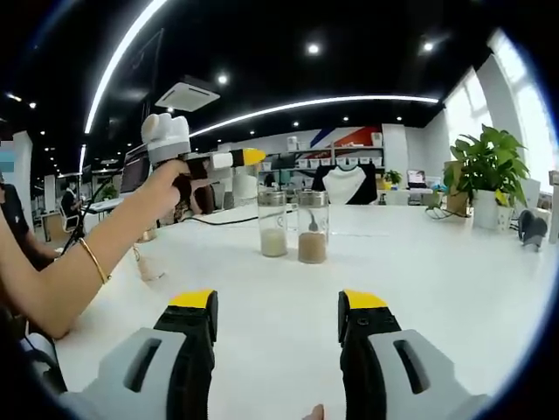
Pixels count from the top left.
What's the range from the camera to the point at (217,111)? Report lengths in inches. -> The point at (217,111) sits about 158.7 inches away.
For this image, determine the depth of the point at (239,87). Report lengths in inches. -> I'd estimate 119.4 inches.
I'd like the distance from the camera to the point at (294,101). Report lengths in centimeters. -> Depth: 386.7 centimeters.
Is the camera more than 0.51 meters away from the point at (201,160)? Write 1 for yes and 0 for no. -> 0
